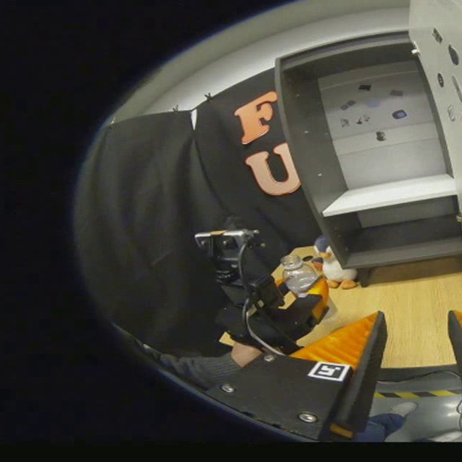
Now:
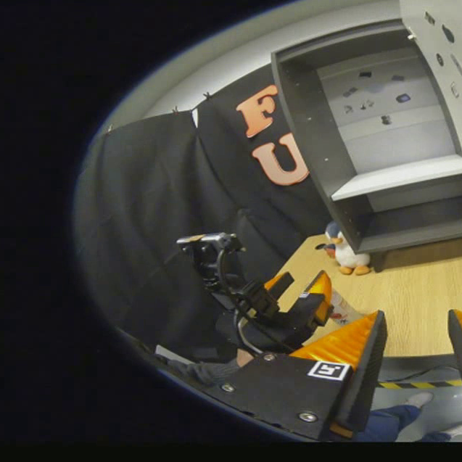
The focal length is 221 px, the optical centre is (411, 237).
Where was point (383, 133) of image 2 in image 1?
[377, 150]
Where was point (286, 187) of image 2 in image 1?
[277, 197]
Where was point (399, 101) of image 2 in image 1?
[395, 117]
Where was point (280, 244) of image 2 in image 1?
[266, 253]
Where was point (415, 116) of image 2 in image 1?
[409, 133]
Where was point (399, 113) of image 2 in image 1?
[394, 130]
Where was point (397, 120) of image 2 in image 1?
[392, 136]
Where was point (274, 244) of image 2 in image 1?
[261, 254]
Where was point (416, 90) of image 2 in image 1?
[413, 106]
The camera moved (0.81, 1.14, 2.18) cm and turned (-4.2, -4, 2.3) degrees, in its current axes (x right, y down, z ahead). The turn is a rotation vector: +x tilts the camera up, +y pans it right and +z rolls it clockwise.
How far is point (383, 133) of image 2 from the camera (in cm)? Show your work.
In image 1: (377, 150)
Lens distortion: too large to triangulate
Estimated depth ≈ 77.6 cm
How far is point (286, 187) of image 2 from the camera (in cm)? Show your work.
In image 1: (277, 197)
Lens distortion: too large to triangulate
Estimated depth ≈ 103.2 cm
